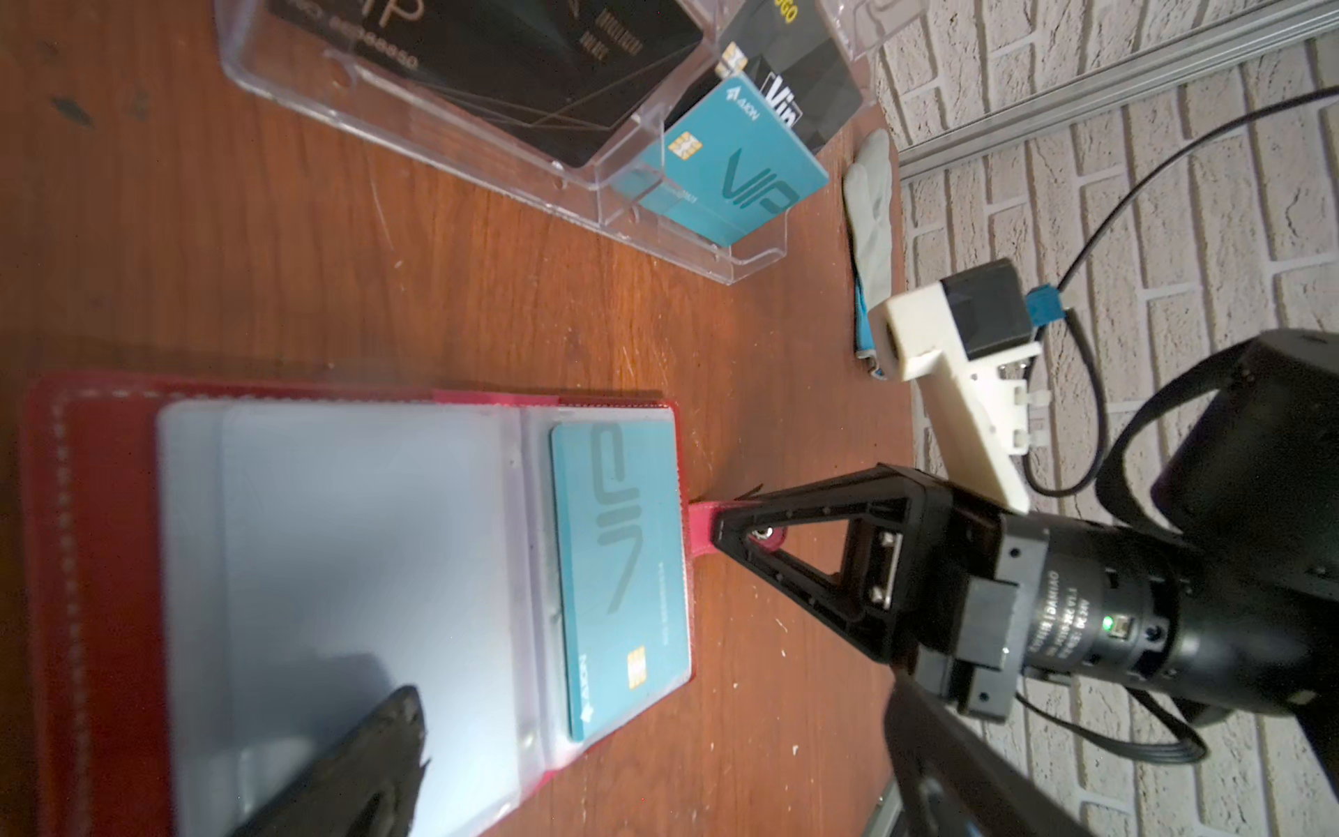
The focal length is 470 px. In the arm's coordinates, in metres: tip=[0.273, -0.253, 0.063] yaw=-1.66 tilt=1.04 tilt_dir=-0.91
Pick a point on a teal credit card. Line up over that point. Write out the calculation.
Teal credit card: pixel (616, 460)
Where the gripper would land: (524, 668)
Error right in the image: about 0.029 m
Error up in the image: about 0.053 m
Image right, in the arm's axes = (cos(yaw), sin(yaw)) = (cos(-1.66), sin(-1.66)) = (-0.089, -0.996)
Image up, in the arm's axes = (-sin(yaw), cos(yaw)) = (0.996, -0.089)
Move = error right * image right + error up * image up = 0.029 * (-0.089, -0.996) + 0.053 * (0.996, -0.089) = (0.050, -0.034) m
New position = tip + move = (0.273, -0.253) + (0.050, -0.034) = (0.323, -0.287) m
Distance to move = sqrt(0.050^2 + (-0.034)^2) = 0.060 m
Lined up to begin with (within 0.02 m)? 0.060 >= 0.02, so no
